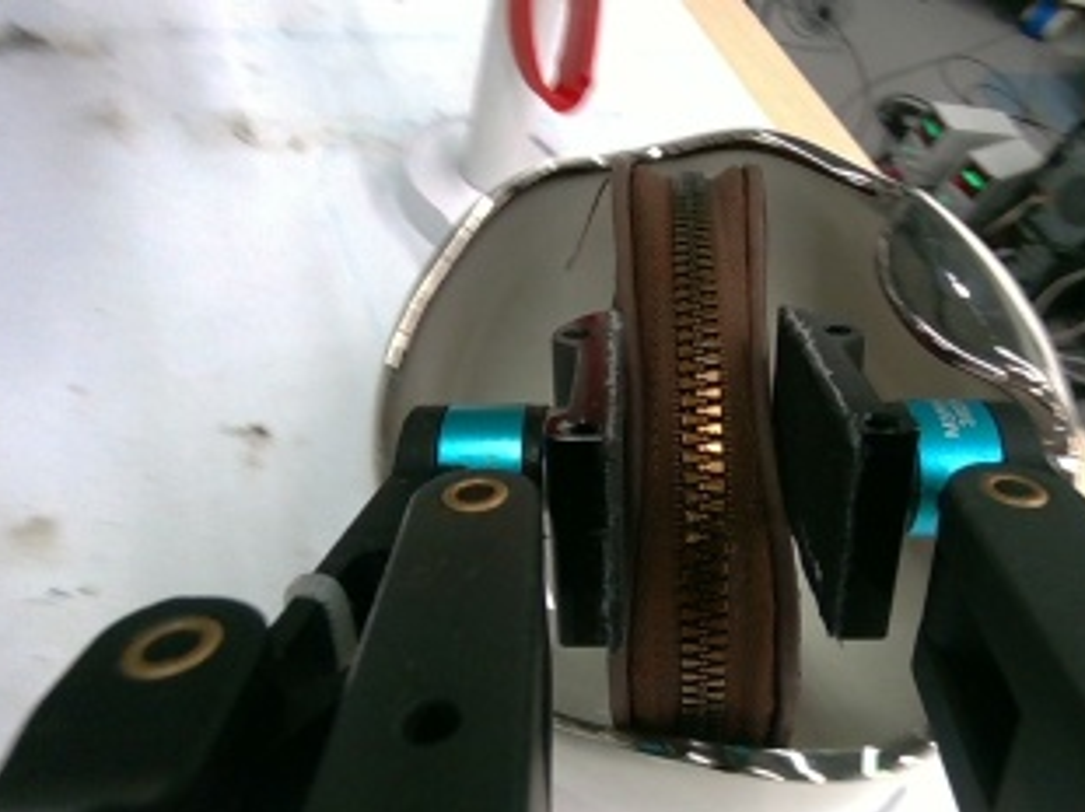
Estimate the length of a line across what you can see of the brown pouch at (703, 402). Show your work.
Actual size ≈ 8.0 cm
Opposite edges: (703, 176), (703, 736)
Size in pixels = 736 − 176 = 560 px
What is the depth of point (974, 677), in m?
0.072
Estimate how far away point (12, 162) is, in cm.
22.0
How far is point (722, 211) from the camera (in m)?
0.114
